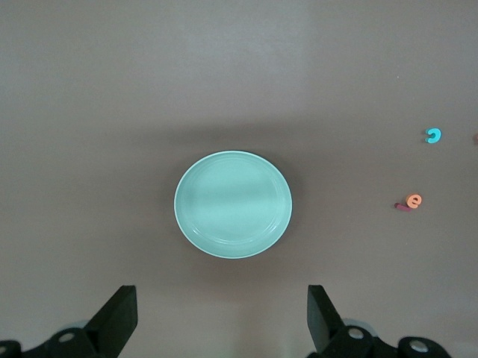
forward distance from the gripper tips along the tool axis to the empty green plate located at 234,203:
34 centimeters
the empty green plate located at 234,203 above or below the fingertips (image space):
above
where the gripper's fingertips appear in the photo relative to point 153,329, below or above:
above
